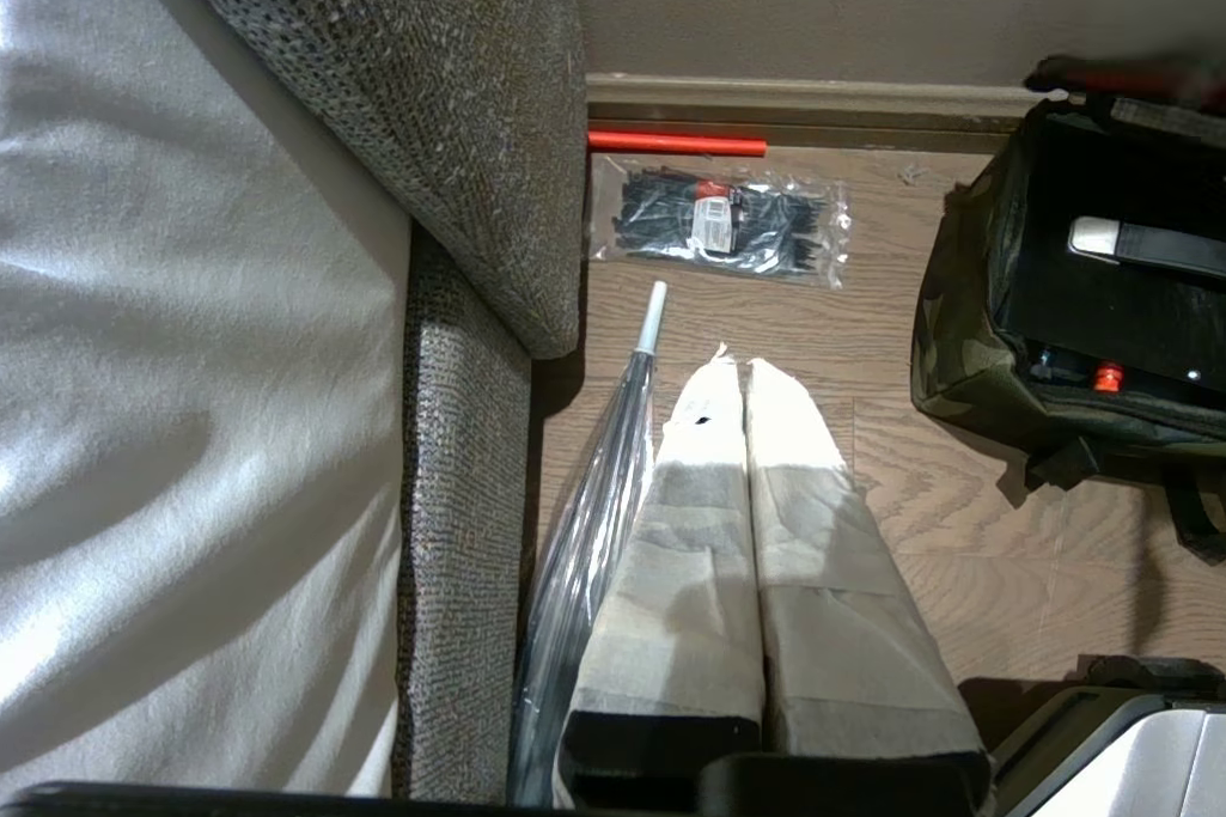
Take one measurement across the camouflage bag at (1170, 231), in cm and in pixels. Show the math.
Real size ≈ 35.5 cm
Edges: (1170, 60), (1170, 510)
Size in pixels = 510 − 60 = 450 px
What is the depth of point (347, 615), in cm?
26.4
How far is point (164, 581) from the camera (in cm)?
18.0
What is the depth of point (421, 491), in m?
0.339
